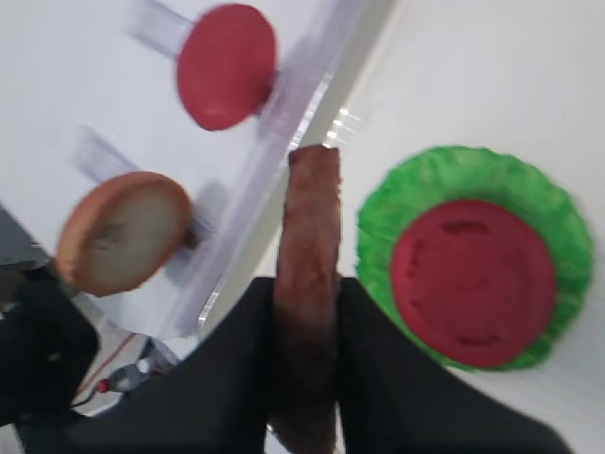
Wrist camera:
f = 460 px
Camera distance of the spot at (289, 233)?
10.2 cm
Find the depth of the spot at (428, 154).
25.5 cm
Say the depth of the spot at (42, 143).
43.3 cm
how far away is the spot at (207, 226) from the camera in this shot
35.3 cm
